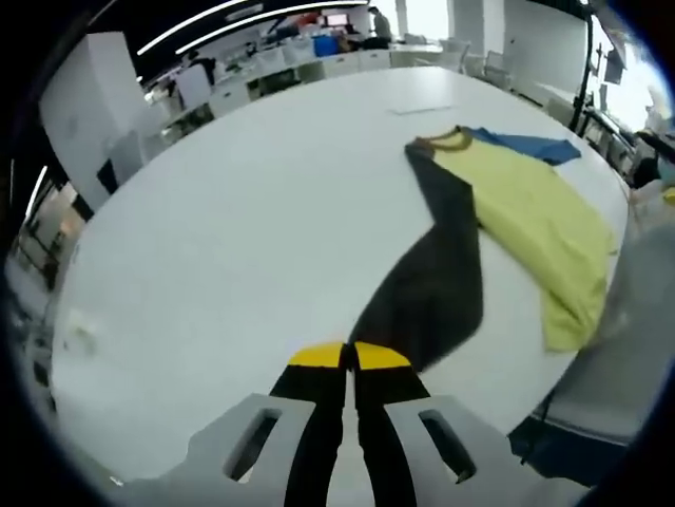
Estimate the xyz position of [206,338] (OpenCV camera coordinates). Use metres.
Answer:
(-0.163, 0.106, 0.209)

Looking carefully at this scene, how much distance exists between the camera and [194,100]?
1427mm

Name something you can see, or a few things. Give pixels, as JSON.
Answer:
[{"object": "black sleeve", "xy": [432, 285]}]

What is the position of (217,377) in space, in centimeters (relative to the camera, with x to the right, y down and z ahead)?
(-13.7, 13.9, 18.1)

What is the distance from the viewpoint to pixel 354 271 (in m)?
0.237

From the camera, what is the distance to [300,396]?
0.064m

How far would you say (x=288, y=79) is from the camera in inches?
94.89

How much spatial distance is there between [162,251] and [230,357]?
26.3 centimetres

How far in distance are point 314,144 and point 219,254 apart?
28.0 centimetres

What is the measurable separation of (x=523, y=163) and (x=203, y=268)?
585mm

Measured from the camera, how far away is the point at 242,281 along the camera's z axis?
249 millimetres

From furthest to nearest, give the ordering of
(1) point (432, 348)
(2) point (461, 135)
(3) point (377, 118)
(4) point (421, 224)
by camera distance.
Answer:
(3) point (377, 118), (2) point (461, 135), (4) point (421, 224), (1) point (432, 348)

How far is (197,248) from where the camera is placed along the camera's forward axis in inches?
11.59

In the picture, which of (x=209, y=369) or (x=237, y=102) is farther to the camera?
(x=237, y=102)

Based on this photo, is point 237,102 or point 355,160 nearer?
point 355,160

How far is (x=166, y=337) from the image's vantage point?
0.693 feet

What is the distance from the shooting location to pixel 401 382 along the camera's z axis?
0.232 ft

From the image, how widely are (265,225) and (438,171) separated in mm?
265
